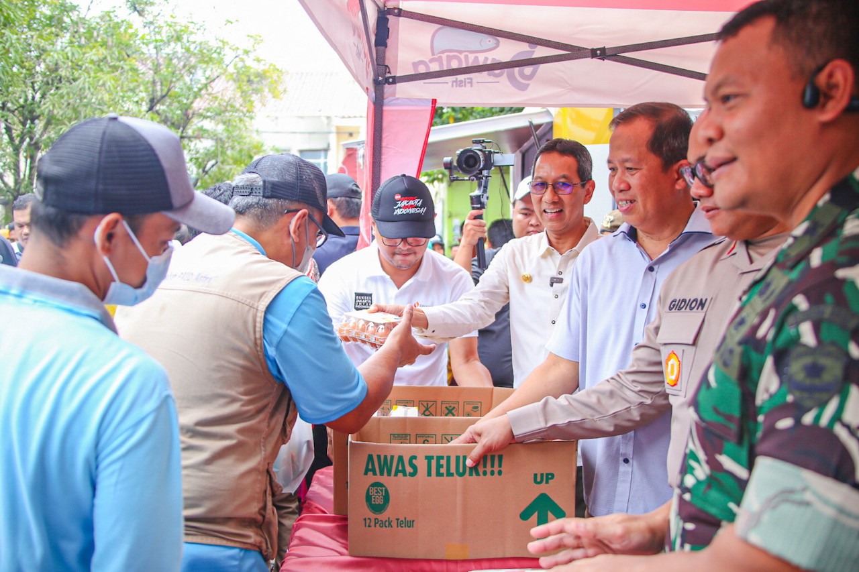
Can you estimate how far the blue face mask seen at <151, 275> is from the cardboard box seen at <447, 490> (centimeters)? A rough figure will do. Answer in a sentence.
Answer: The distance of the cardboard box seen at <447, 490> from the blue face mask seen at <151, 275> is about 73 cm.
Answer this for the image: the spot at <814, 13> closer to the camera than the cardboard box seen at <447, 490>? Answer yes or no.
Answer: Yes.
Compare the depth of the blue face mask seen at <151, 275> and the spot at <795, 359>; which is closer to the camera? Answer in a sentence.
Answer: Looking at the blue face mask seen at <151, 275> and the spot at <795, 359>, the camera sits closer to the spot at <795, 359>.
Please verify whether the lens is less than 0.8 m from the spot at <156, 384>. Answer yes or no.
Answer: No.
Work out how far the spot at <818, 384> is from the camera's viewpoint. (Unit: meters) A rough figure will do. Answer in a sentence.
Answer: Along the camera's viewing axis, the spot at <818, 384> is 0.87 m out.
